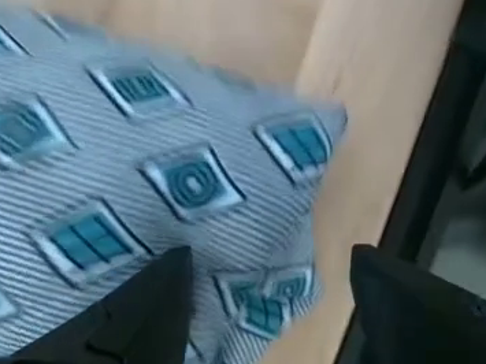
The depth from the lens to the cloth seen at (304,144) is 12.2cm.
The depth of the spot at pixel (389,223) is 14.9cm.
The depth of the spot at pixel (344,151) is 14.8cm.
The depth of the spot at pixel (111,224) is 11.0cm.
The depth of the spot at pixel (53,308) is 10.9cm.
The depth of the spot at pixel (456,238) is 14.8cm.
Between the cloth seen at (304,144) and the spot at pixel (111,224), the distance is 5.5cm.
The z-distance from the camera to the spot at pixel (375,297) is 9.2cm.
